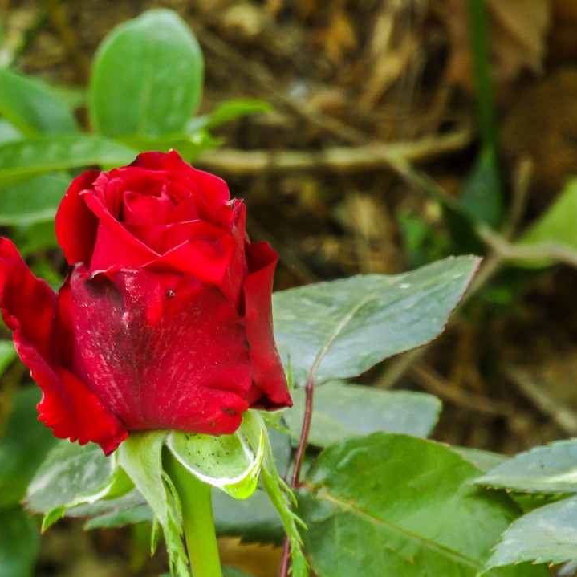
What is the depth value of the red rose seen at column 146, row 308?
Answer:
I'd estimate 211 mm.
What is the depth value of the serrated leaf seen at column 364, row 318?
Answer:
I'd estimate 263 mm.
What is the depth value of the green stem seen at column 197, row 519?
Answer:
I'd estimate 226 mm.
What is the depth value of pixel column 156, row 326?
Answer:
I'd estimate 212 mm.
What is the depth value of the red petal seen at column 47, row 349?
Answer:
I'd estimate 220 mm.
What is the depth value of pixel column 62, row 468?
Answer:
I'd estimate 256 mm.
